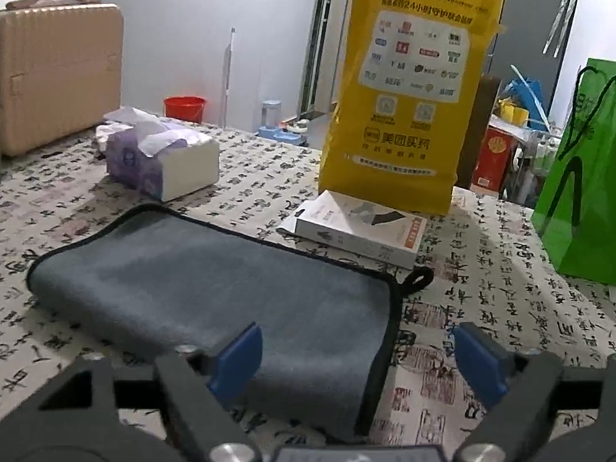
How long is the white box in m?
Answer:
0.137 metres.
How far off is the white box from whoever took this picture in m?
Answer:
0.458 metres.
